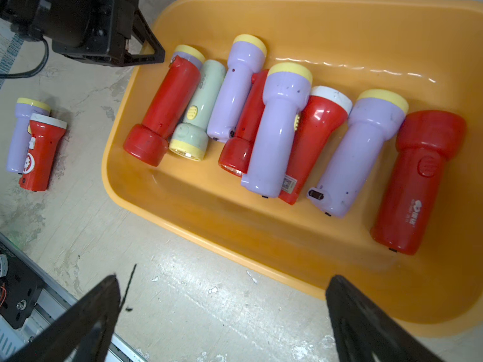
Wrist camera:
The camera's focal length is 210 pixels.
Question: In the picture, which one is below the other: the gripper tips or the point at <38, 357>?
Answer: The point at <38, 357>

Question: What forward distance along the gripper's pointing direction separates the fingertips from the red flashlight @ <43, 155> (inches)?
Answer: Approx. 10.1 inches

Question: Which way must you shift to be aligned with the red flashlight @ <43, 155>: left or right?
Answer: Left

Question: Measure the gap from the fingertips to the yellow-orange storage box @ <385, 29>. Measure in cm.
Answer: Approx. 26.7 centimetres

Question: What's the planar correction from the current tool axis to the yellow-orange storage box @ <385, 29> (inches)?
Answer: 6.2 inches to the right, 4.3 inches up

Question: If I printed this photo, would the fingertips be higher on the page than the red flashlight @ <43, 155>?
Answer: No

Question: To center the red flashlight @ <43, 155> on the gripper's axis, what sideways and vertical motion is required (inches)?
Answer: 11.7 inches to the left, 1.9 inches down

